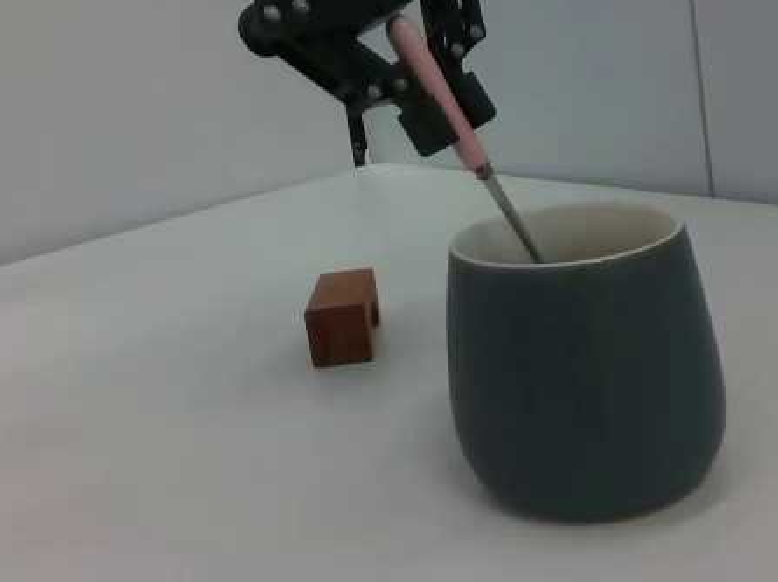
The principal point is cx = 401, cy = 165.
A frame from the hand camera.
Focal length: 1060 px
Determine the vector, in centimetres, from the camera's origin to the cup, with components along x right, y down, z forward. Answer: [6.0, 7.1, 34.6]
